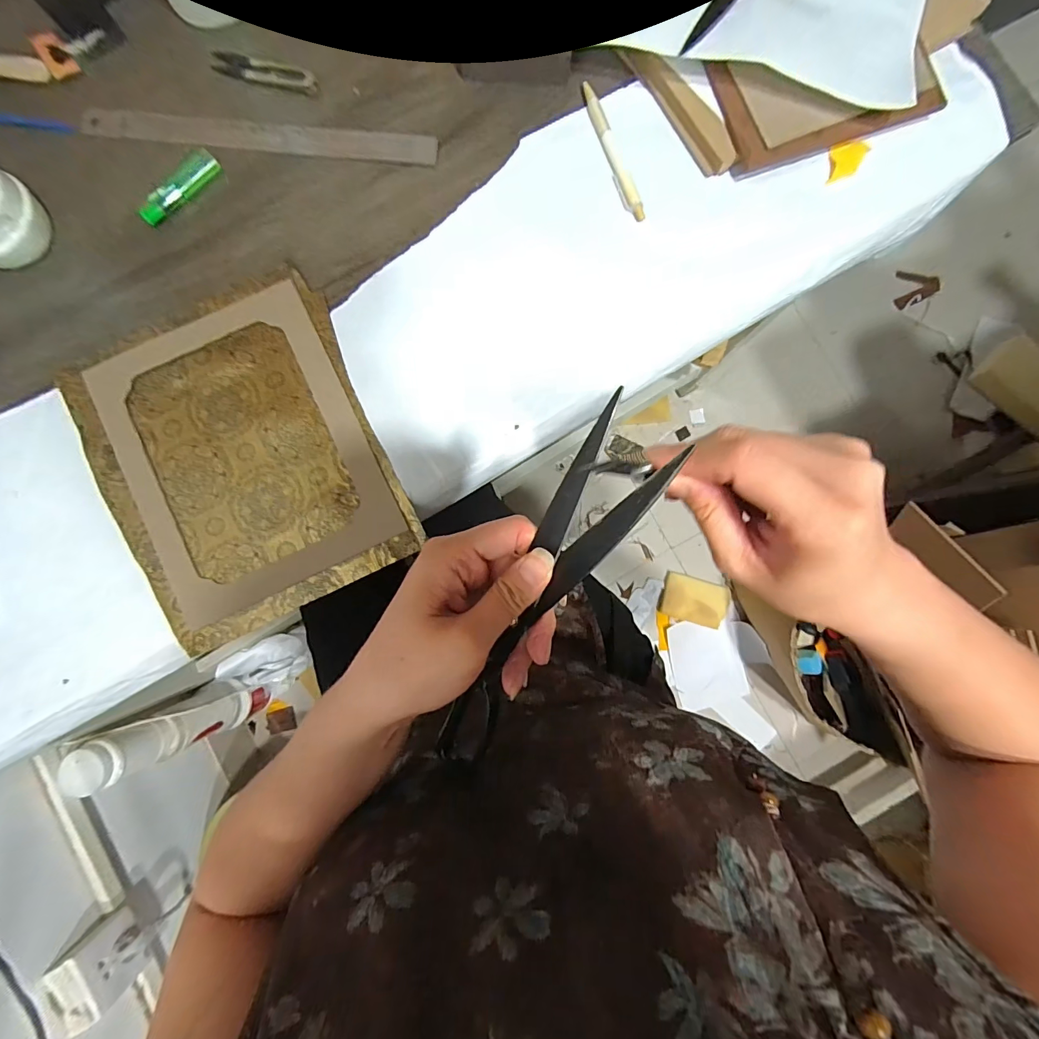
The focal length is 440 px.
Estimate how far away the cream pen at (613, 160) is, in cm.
39.5
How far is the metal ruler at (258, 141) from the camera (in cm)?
39.4
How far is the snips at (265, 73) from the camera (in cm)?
40.4
